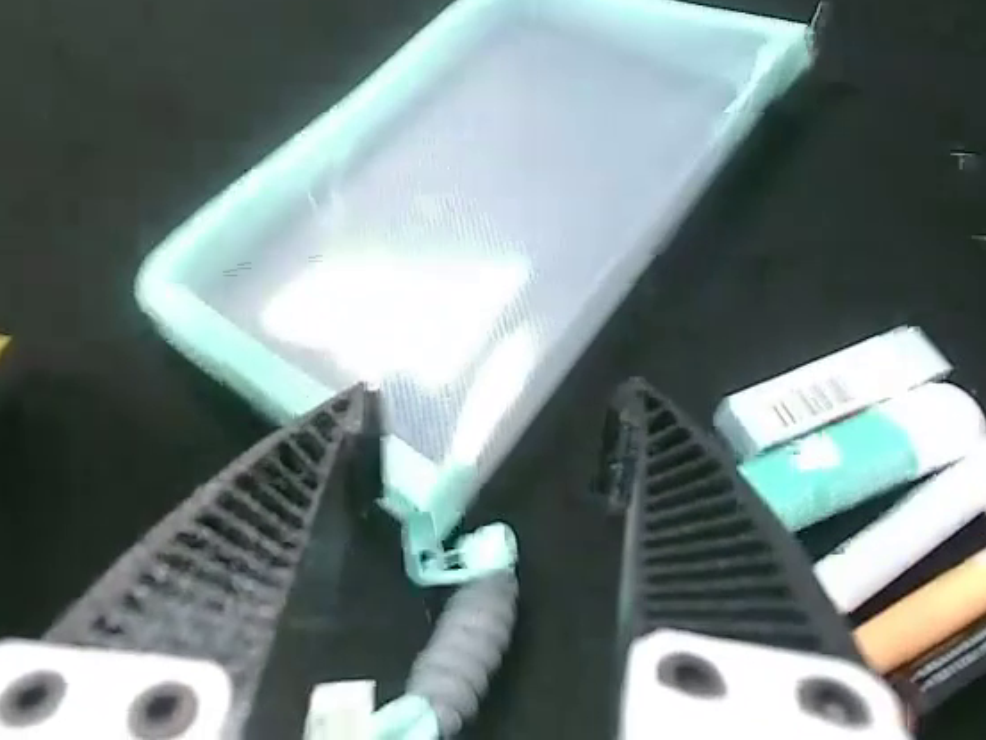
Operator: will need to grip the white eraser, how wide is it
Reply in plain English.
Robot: About 0.018 m, judging by the image.
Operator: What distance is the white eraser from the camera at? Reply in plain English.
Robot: Looks like 0.219 m.
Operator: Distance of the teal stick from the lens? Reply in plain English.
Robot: Looks like 0.207 m.
